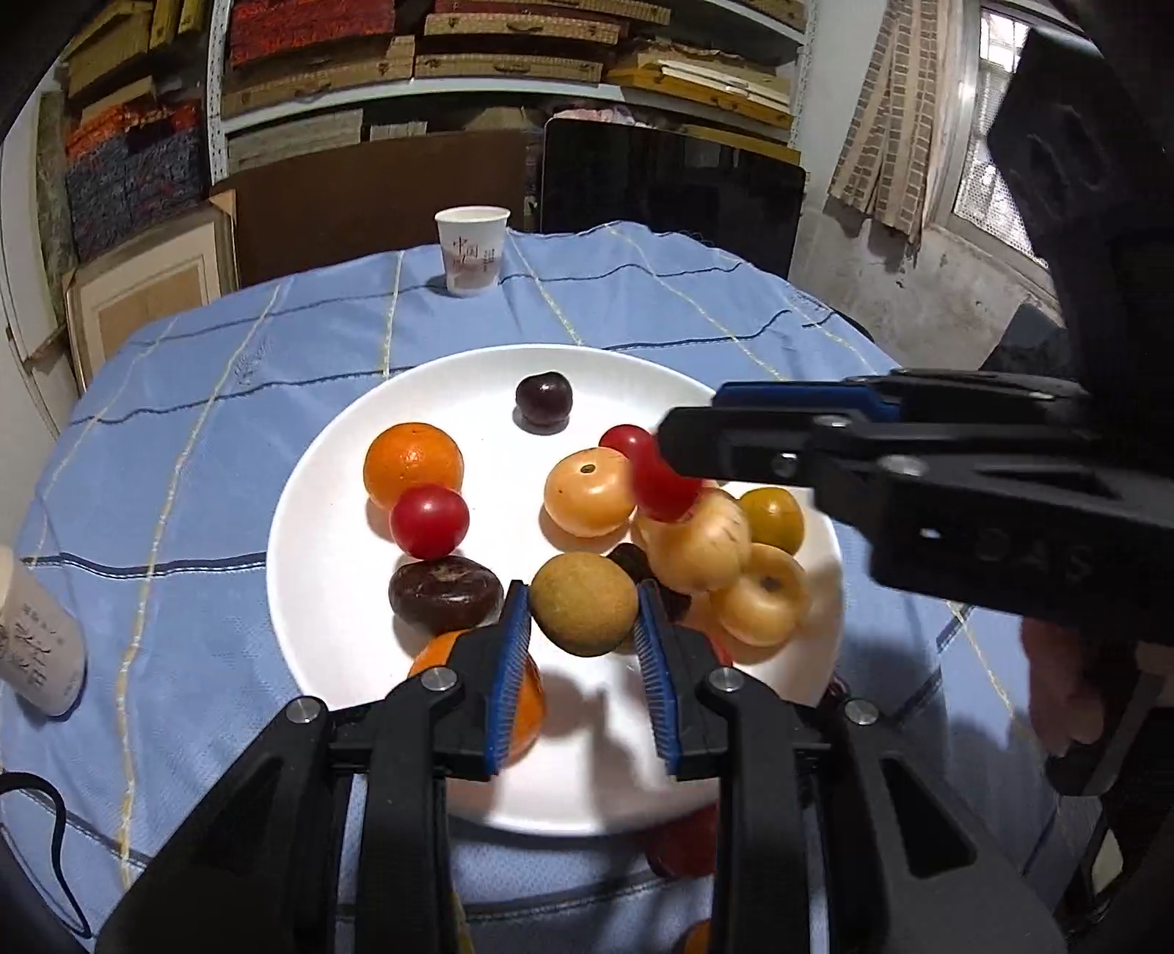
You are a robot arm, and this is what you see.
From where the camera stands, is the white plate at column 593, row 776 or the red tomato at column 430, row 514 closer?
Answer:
white plate
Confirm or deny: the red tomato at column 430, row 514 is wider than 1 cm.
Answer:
yep
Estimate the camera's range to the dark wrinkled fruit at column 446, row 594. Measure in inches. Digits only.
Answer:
5.8
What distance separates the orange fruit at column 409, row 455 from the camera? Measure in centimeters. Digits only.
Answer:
18.1
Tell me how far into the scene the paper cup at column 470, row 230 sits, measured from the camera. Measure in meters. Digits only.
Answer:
0.361
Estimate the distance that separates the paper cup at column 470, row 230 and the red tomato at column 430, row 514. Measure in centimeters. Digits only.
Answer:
31.9
